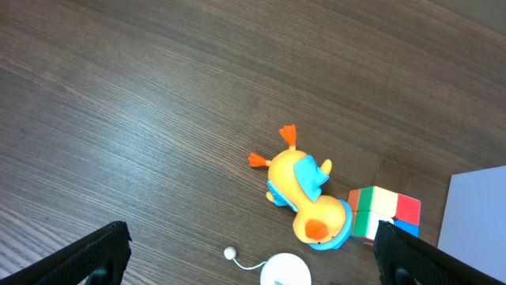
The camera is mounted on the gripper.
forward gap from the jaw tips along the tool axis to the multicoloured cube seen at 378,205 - 12 centimeters.
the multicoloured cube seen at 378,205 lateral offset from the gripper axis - 12 centimeters right.
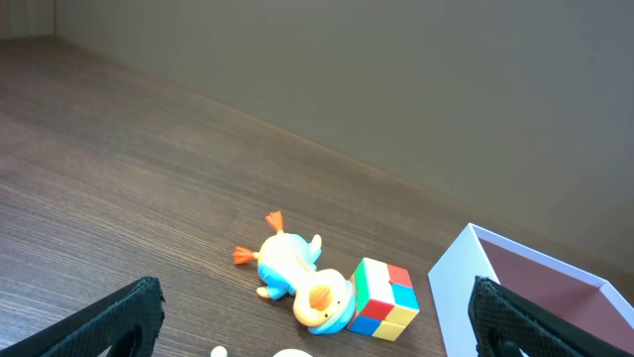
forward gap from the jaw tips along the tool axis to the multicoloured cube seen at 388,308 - 13 centimeters.
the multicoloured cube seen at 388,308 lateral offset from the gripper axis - 6 centimeters right.
